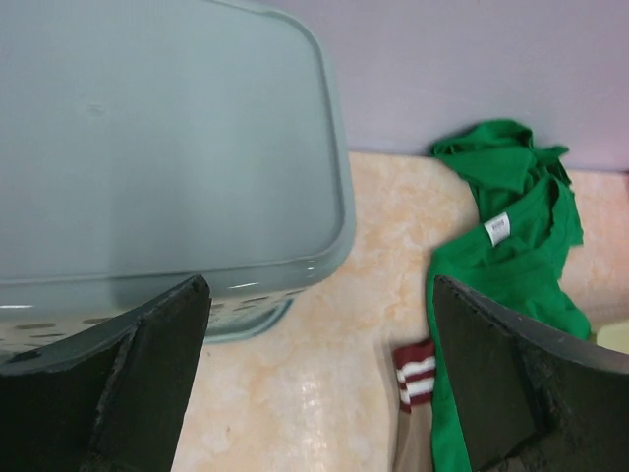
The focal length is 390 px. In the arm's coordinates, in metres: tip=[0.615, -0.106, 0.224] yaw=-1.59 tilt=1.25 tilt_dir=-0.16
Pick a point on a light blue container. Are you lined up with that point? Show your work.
Light blue container: pixel (173, 147)
Spot straight below the gripper: (235, 331)
Gap right in the picture ≈ -0.061 m
Gap up in the picture ≈ 0.057 m
Picture right, in the arm's axes = (cos(yaw), sin(yaw)) = (cos(-1.59), sin(-1.59)) = (-0.019, -1.000)
Picture up, in the arm's axes = (-sin(yaw), cos(yaw)) = (1.000, -0.019)
Move = gap right × picture right + gap up × picture up = -0.061 × (-0.019, -1.000) + 0.057 × (1.000, -0.019) = (0.058, 0.060) m
Goal = tip + move = (0.615, -0.106) + (0.058, 0.060) = (0.673, -0.046) m
Length of the move = √(0.058² + 0.060²) = 0.083 m
Lined up (within 0.02 m)? 0.083 ≥ 0.02, so no
